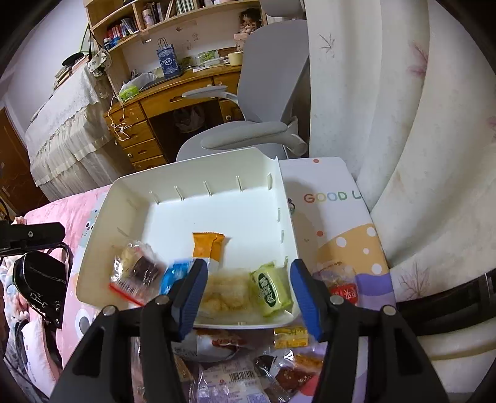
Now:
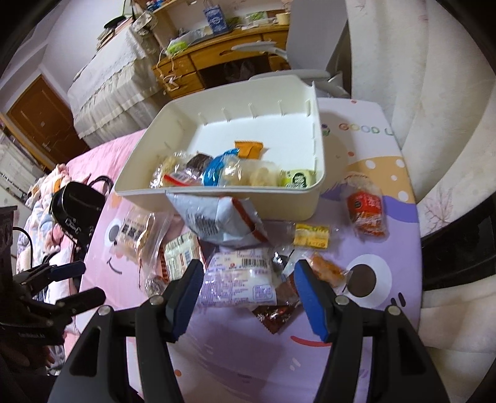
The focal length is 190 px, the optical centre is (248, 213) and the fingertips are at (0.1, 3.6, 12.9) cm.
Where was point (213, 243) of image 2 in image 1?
[197, 361]
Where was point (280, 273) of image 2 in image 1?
[267, 376]
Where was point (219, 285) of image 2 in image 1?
[214, 398]
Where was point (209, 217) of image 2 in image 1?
[190, 350]
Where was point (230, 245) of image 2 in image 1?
[214, 362]
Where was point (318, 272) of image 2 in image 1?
[303, 368]
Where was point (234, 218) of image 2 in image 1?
[215, 351]
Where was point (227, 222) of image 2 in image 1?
[207, 352]
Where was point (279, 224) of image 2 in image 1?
[256, 331]
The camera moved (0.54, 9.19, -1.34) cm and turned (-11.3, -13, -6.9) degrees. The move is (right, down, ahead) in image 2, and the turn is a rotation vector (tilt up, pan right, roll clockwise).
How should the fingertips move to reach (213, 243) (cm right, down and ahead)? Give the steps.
In image 1: (197, 361)
Lens distortion: too large to triangulate
Depth by eye: about 24.0 cm
Right of the camera: about -4.6 cm
Down from the camera: about 3.9 cm
From the fingertips = (right, down, depth) - fingertips = (-4.6, 3.9, 24.0) - (0.1, 3.6, 12.9) = (-4.7, 0.3, 11.1) cm
Between the fingers? no
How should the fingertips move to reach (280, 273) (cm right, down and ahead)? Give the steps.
In image 1: (267, 376)
Lens distortion: too large to triangulate
Depth by eye: about 20.5 cm
Right of the camera: about 3.6 cm
Down from the camera: about 6.8 cm
From the fingertips = (right, down, depth) - fingertips = (3.6, 6.8, 20.5) - (0.1, 3.6, 12.9) = (3.5, 3.2, 7.6) cm
Between the fingers? no
